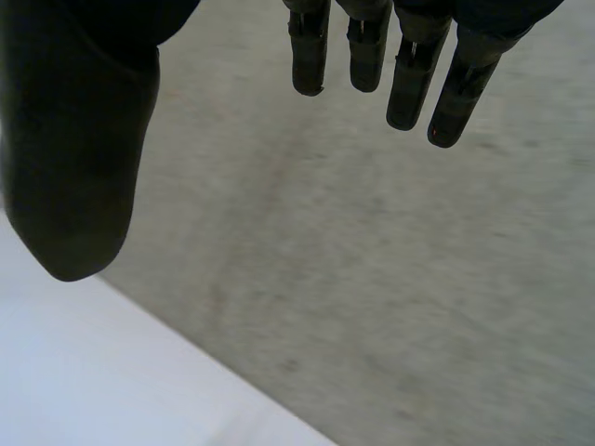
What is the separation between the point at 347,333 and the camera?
2.087ft

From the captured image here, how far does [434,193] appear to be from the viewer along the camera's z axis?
61.1 cm

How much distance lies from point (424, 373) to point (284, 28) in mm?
661

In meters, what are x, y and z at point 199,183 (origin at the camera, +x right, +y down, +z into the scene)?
(-0.183, -0.070, 0.709)

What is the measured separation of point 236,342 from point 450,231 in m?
0.43

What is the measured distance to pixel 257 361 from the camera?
67.1cm

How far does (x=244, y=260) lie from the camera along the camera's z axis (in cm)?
68.3

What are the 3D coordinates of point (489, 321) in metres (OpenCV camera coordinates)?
(0.314, 0.163, 0.585)

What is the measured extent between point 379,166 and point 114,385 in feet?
1.76

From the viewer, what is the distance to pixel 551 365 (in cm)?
56.2

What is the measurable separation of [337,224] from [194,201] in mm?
279

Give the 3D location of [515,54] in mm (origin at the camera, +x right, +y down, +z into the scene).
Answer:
(360, -269, 589)

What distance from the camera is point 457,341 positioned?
23.41 inches

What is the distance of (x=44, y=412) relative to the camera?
0.45 metres

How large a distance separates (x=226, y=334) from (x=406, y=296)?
33.6 centimetres

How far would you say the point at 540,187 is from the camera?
0.57 meters

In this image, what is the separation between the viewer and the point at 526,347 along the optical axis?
57.1 cm

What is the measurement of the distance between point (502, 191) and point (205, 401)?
1.908 feet
